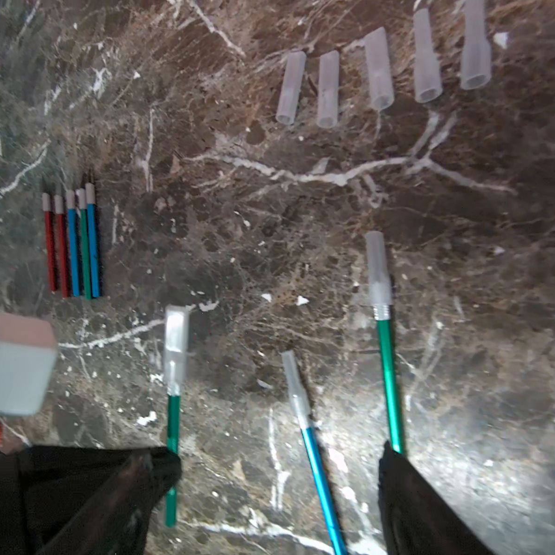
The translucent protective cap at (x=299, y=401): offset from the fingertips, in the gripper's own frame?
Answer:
0.024 m to the right, 0.069 m down and 0.092 m forward
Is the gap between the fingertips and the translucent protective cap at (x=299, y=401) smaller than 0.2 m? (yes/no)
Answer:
yes
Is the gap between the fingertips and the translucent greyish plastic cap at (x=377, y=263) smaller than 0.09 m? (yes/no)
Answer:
no
